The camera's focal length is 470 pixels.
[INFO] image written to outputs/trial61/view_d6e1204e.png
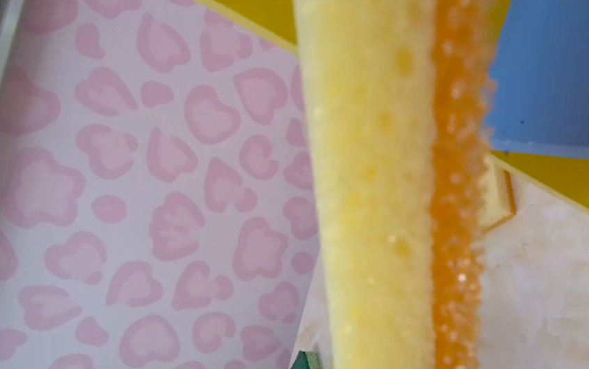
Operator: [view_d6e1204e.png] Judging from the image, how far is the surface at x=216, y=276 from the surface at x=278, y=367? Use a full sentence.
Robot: The distance separating the surface at x=216, y=276 and the surface at x=278, y=367 is roughly 16.7 centimetres.
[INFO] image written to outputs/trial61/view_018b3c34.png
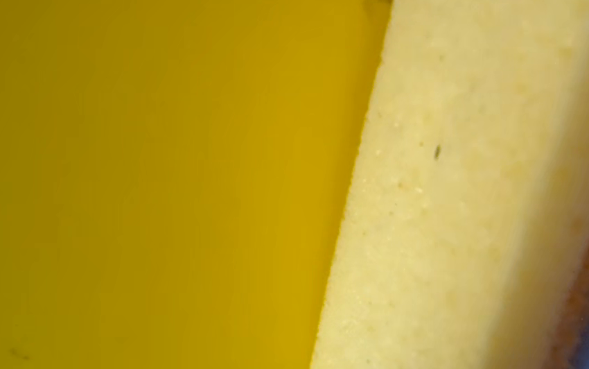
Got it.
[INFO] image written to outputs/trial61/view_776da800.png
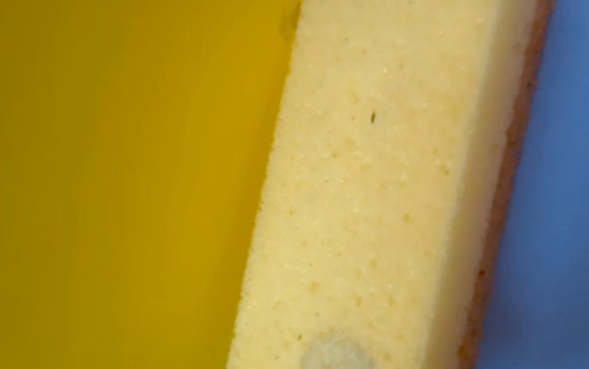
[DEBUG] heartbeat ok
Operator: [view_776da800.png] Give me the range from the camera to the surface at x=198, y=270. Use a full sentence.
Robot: The distance between the lens and the surface at x=198, y=270 is 14.4 centimetres.
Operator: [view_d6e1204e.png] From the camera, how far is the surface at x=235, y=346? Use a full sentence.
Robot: The camera sees the surface at x=235, y=346 at a depth of 70.7 centimetres.
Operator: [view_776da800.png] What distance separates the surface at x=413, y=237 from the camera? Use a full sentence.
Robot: The depth of the surface at x=413, y=237 is 9.2 centimetres.
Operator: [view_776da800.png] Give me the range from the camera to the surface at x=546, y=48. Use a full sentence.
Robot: Measured from the camera, the surface at x=546, y=48 is 9.9 centimetres away.
